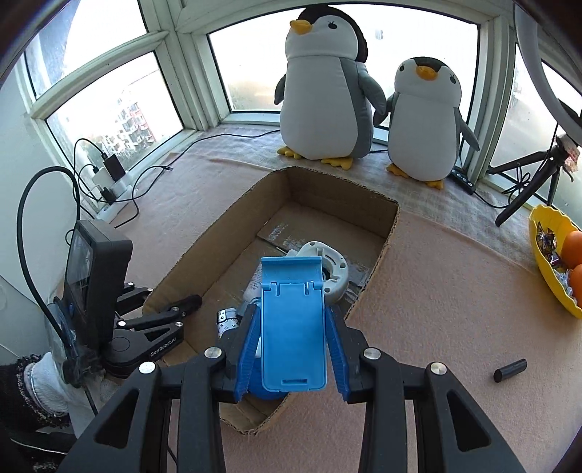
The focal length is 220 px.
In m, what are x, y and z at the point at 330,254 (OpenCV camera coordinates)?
(0.036, 0.001, 0.211)

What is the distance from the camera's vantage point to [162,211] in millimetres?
384

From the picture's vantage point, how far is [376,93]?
27.2 cm

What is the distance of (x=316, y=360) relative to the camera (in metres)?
0.11

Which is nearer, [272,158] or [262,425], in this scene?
[262,425]

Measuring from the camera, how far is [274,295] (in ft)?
0.41

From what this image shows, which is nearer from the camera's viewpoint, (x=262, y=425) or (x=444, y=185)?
(x=262, y=425)

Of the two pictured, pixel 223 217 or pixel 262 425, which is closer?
pixel 262 425

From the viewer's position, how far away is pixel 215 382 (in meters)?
0.07

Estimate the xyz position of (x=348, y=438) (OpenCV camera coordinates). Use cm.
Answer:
(5.3, 17.4, 15.3)

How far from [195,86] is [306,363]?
2.348ft

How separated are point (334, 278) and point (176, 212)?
0.32 meters

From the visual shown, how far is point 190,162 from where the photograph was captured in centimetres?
48.3

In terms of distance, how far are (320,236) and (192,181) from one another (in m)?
0.31

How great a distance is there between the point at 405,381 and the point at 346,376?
0.074 feet

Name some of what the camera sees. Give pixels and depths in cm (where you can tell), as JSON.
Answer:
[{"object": "blue folding stand", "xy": [293, 324], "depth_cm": 11.9}, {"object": "box", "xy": [379, 253]}, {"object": "black cylinder", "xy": [509, 369]}]

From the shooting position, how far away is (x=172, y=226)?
0.35 metres

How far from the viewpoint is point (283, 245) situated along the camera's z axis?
283mm
